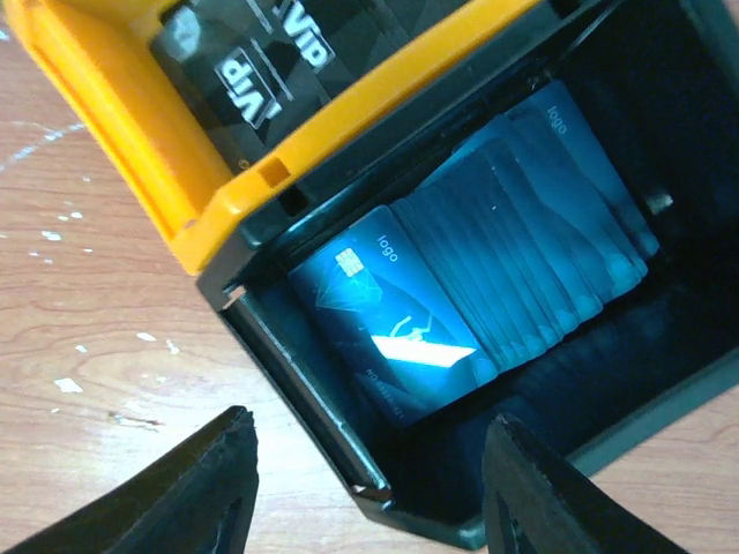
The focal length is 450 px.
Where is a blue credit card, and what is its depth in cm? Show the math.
Position in the image: (367, 289)
Edge pixels: (334, 239), (445, 404)
Span in the image = sqrt((445 - 334)^2 + (404 - 239)^2) = 199 px
Physical span ≈ 8.5 cm
Depth = focal length * physical span / span in the image = 450 * 8.5 / 199 = 19.2 cm
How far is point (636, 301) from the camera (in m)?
0.188
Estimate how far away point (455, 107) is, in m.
0.127
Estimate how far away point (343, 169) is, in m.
0.123
